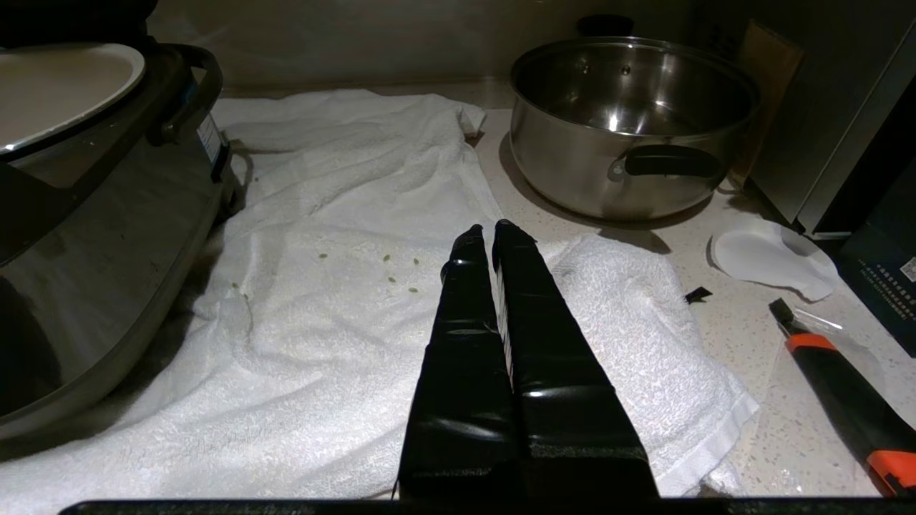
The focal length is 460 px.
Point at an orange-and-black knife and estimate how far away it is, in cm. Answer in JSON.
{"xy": [876, 433], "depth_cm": 30.7}
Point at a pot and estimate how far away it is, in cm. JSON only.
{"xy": [634, 109], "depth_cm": 58.2}
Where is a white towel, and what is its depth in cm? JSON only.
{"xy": [268, 415], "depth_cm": 32.0}
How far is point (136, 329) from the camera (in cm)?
31.6
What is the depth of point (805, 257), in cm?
45.6
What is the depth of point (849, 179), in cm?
39.7
